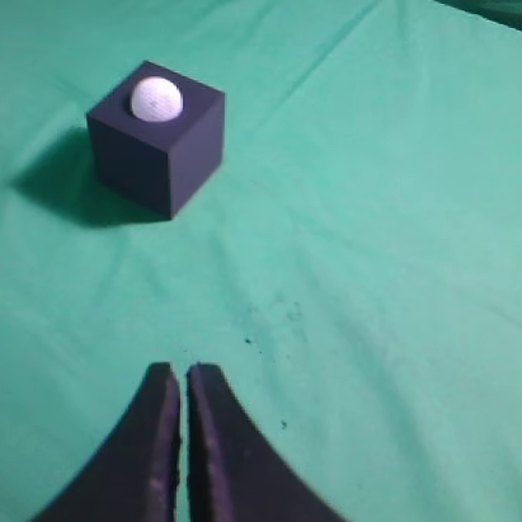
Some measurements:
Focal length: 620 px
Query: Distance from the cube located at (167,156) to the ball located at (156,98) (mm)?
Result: about 49 mm
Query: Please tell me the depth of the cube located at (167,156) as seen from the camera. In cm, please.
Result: about 46.3 cm
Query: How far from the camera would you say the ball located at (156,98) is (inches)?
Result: about 18.8 in
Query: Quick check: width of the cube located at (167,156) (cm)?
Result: about 11.8 cm
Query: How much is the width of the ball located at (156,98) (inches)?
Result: about 1.6 in
